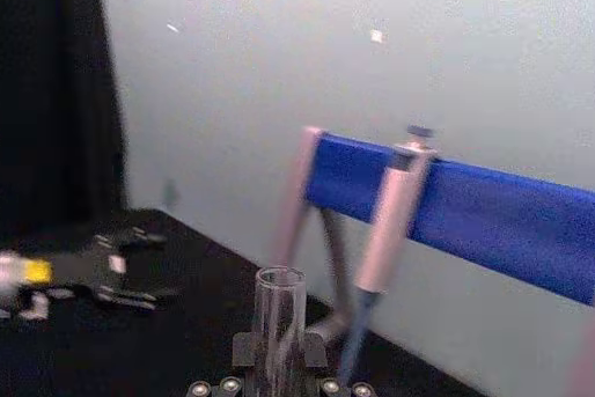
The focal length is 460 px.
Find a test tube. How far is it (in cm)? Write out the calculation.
Location: (278, 326)
Opposite edges: (255, 352), (303, 353)
Size in the image = sqrt((303 - 255)**2 + (353 - 352)**2) = 48 px
True size ~ 1.5 cm
Depth = focal length * true size / size in the image = 460 * 1.5 / 48 = 14.4 cm
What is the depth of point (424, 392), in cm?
48.6
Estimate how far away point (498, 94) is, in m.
0.412
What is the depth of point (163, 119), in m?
0.900
